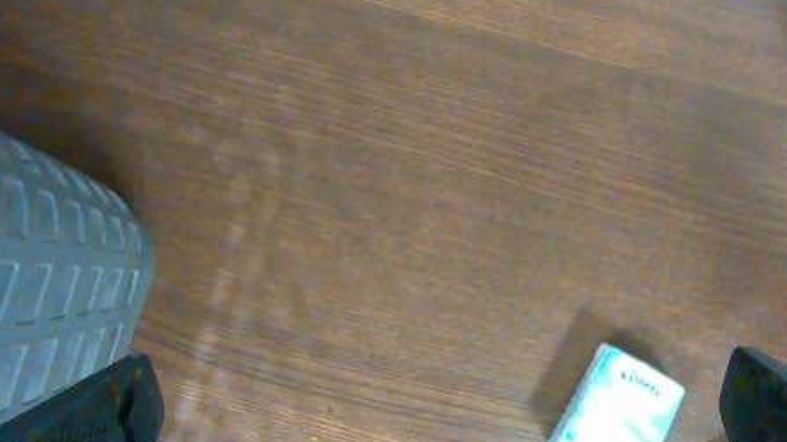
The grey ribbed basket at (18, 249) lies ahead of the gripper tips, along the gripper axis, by 0.12 meters.
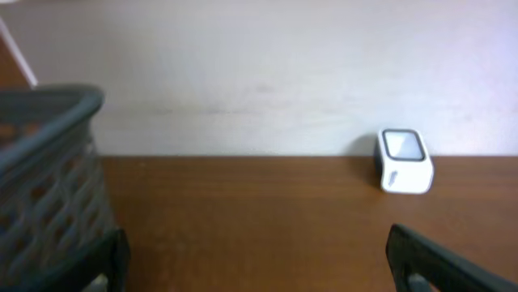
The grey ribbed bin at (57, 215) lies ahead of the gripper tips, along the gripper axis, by 0.10 meters.
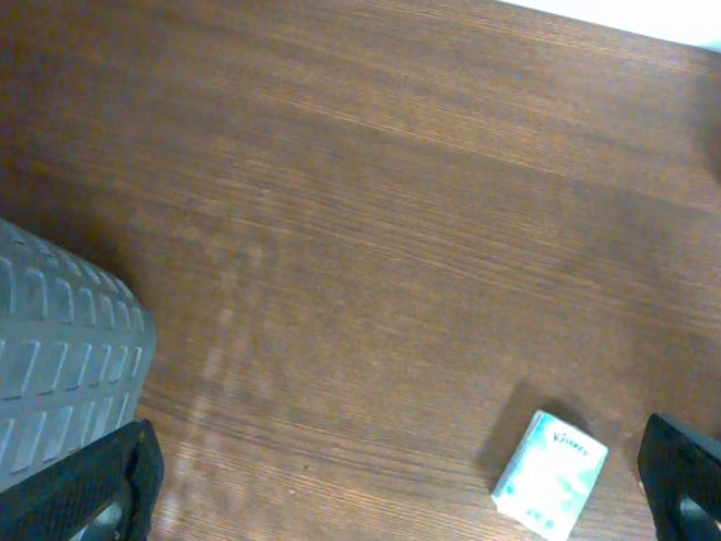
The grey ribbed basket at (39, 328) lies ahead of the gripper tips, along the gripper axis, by 0.12 meters.
